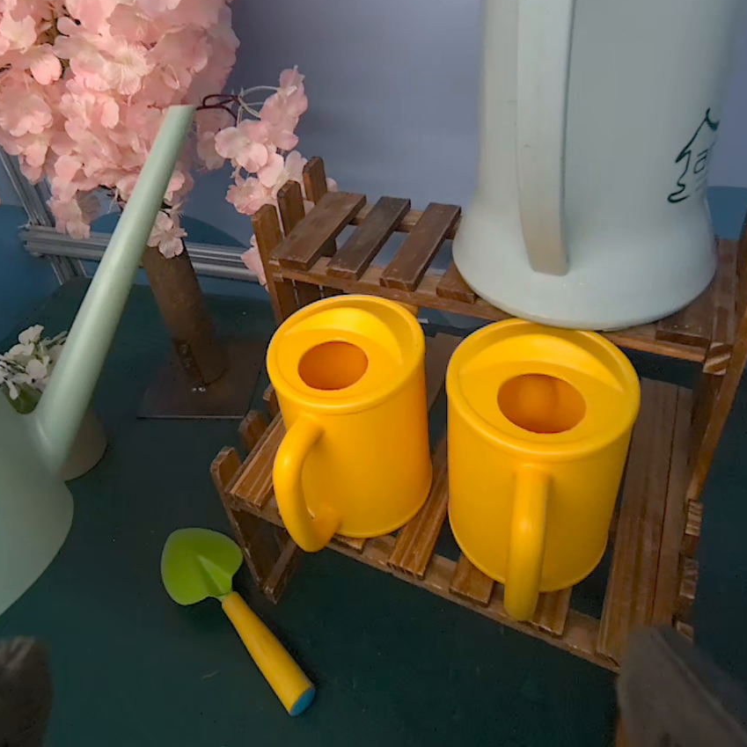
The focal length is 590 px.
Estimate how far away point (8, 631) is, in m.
0.56
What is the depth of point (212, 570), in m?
0.54
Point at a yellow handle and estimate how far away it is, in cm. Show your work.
Location: (238, 614)
Opposite edges: (229, 594), (305, 705)
Span in pixels = √((305 − 229)² + (705 − 594)²) = 135 px
True span ≈ 10.5 cm
Distance from the camera = focal length × true span / span in pixels = 590 × 10.5 / 135 = 45.9 cm
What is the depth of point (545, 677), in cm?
45.4
